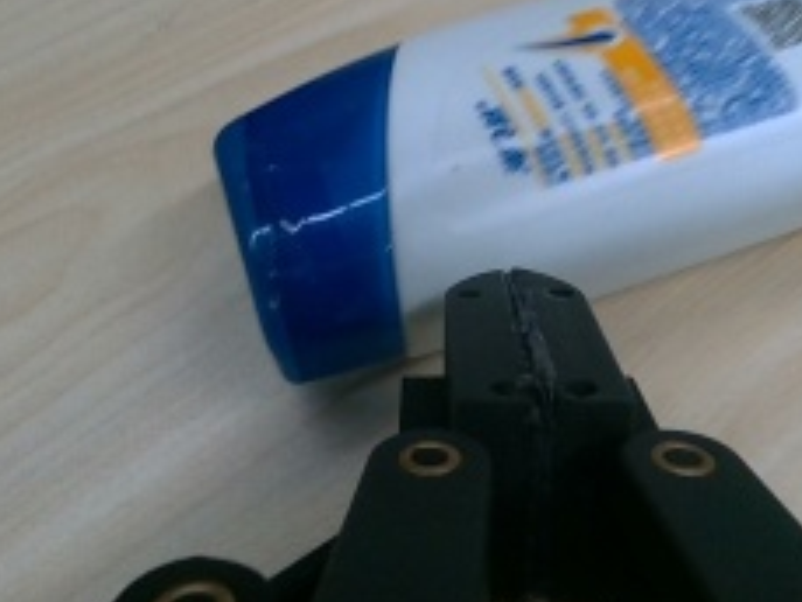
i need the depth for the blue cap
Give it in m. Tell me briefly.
Estimated at 0.114 m.

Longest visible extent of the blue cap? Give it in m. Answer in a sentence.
I'd guess 0.048 m.

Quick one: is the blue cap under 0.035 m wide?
Yes

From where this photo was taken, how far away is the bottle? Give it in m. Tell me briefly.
About 0.122 m from the camera.

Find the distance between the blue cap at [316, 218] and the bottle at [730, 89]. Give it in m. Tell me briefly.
Straight line: 0.069 m.

